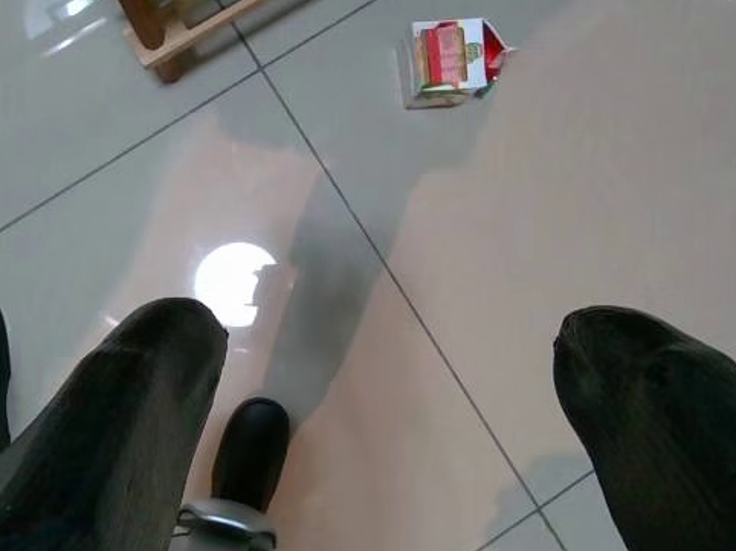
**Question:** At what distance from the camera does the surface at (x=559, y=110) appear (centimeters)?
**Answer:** Approximately 70.6 centimeters.

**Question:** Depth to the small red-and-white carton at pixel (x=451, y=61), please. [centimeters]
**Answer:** Approximately 62.0 centimeters.

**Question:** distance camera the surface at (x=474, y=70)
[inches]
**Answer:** Approximately 24.6 inches.

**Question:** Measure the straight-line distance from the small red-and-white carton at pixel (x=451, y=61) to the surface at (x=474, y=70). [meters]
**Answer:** Approximately 0.026 meters.

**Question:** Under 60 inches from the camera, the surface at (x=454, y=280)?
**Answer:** Yes.

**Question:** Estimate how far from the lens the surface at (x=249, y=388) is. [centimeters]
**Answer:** Approximately 65.1 centimeters.

